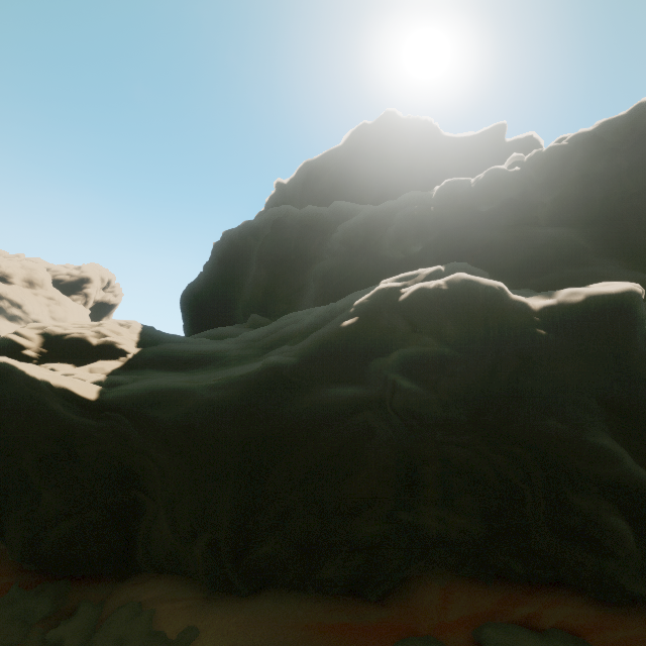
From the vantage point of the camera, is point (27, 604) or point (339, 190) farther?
point (339, 190)

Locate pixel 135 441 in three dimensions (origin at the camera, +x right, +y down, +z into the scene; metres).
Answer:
(-6.01, 3.81, 10.37)

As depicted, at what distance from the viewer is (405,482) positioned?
9.16 m

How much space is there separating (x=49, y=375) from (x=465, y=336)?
12.5 metres

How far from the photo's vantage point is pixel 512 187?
18.3 metres

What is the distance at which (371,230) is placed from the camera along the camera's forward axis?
936 inches

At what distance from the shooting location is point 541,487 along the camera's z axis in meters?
7.87

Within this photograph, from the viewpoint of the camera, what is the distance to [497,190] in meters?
18.1

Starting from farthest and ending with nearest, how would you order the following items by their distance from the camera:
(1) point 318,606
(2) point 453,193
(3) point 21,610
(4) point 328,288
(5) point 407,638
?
(4) point 328,288
(2) point 453,193
(3) point 21,610
(1) point 318,606
(5) point 407,638

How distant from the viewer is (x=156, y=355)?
14.4m

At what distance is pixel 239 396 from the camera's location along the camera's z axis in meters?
9.25

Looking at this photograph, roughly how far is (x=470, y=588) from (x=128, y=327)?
17.7m

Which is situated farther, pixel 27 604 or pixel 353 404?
pixel 27 604

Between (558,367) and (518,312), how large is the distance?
70.8 inches

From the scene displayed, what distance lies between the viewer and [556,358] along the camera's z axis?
7891 mm

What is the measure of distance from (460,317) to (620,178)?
1505 cm

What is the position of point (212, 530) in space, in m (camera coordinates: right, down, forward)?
(-2.94, 5.52, 8.59)

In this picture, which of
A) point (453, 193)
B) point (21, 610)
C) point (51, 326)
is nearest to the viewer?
point (21, 610)

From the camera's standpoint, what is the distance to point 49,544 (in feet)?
36.0

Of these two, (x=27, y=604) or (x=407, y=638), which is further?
(x=27, y=604)

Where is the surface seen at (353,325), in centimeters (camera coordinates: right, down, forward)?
(104, 9, 1091)

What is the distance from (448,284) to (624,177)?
47.0ft

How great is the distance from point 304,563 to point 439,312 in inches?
320
